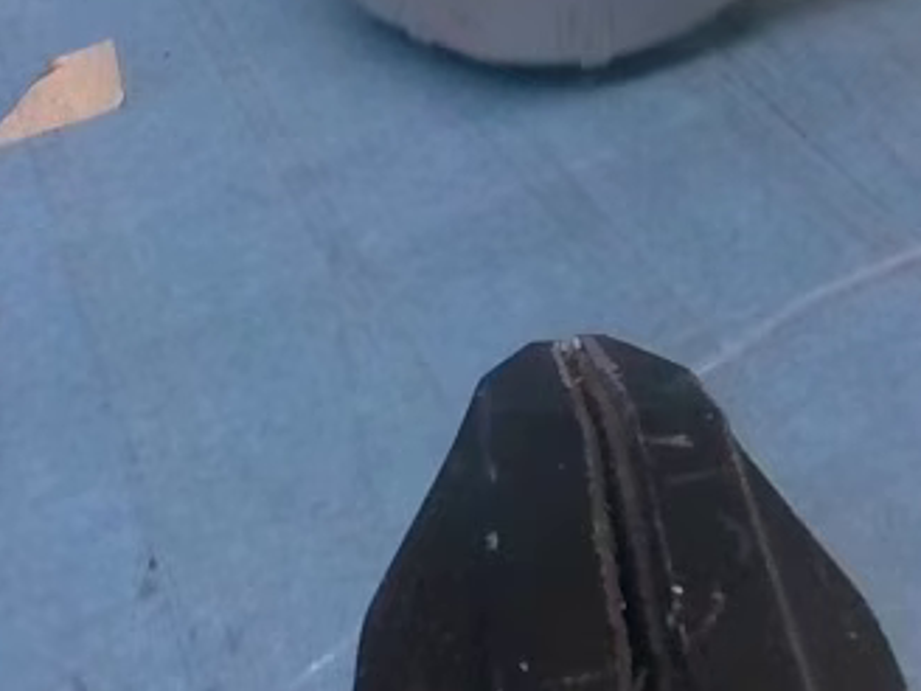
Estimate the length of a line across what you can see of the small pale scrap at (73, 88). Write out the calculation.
Real size ~ 2.5 cm
Edge pixels: (4, 115), (122, 70)
Size in the image = sqrt((122 - 4)**2 + (115 - 70)**2) = 126 px
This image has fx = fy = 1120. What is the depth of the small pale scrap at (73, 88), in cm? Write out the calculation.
Distance = focal length * real size / size in the image = 1120 * 2.5 / 126 = 22.2 cm
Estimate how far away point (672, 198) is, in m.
0.184
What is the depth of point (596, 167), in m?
0.191
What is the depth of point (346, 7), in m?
0.236
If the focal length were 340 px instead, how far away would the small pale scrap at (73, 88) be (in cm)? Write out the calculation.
Distance = focal length * real size / size in the image = 340 * 2.5 / 126 = 6.7 cm
